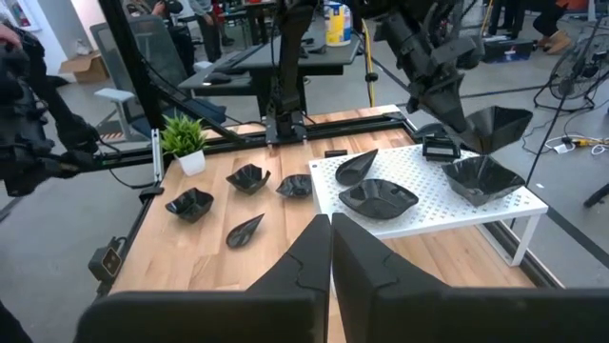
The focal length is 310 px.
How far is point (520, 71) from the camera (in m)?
3.488
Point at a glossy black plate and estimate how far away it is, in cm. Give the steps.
Position in the image: (377, 198)
Edge pixels: (345, 190), (409, 207)
Apparent size = √((409 - 345)² + (207 - 190)²) = 66 px
True size ≈ 9.4 cm
Distance from the camera = focal length · true size / apparent size = 310 · 9.4 / 66 = 44.2 cm
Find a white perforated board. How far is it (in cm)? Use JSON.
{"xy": [442, 211], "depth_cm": 45.0}
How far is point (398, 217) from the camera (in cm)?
44.8
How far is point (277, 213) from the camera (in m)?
0.684
